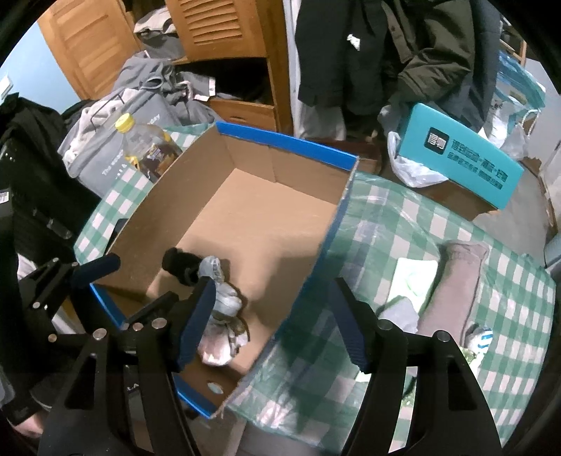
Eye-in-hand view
the point at column 427, row 227 camera distance - 27.8 cm
camera-to-white cloth @ column 417, row 277 distance - 24.9 cm
depth at the box @ column 288, row 147 - 27.0 cm
farther one between the point at column 323, row 232 and the point at column 348, row 318 - the point at column 323, row 232
depth to the point at column 257, row 207 - 34.6 cm
